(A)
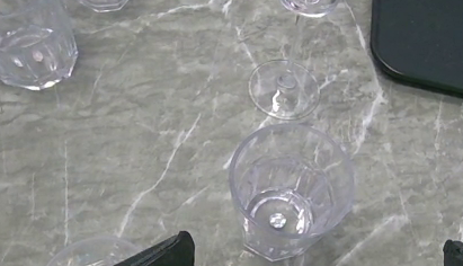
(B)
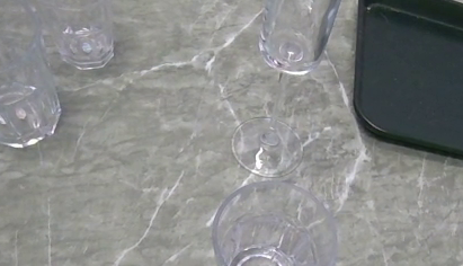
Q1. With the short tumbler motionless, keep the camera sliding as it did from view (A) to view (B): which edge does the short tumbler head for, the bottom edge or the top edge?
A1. The bottom edge.

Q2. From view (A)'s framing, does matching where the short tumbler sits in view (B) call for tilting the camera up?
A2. Yes.

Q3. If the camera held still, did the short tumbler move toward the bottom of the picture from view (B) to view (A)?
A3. No.

